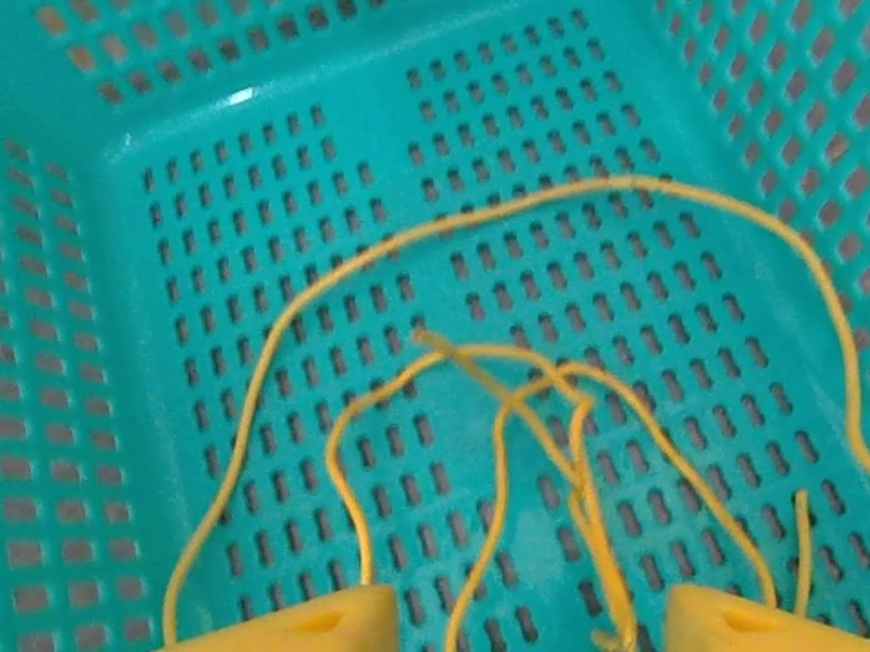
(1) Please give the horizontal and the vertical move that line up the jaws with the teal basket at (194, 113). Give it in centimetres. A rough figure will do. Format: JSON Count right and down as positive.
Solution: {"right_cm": -12, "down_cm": -4}
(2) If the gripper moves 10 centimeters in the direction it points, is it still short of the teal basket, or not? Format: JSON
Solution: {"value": true}
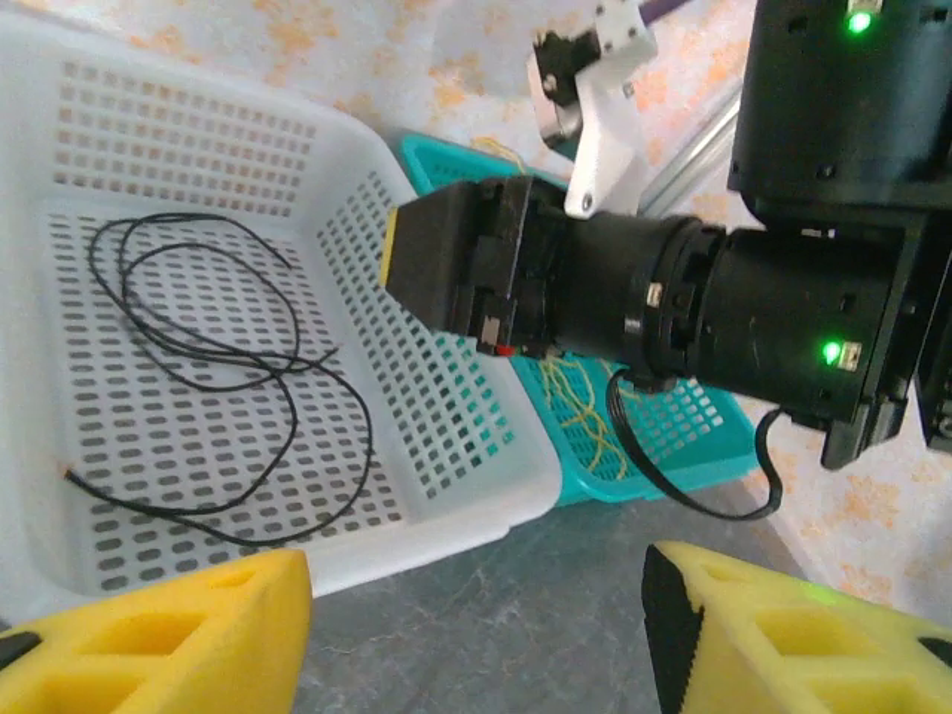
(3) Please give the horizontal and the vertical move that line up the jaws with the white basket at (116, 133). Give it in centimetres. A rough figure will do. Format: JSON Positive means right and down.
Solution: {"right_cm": -24, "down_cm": -4}
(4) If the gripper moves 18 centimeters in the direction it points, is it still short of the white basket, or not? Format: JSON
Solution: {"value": true}
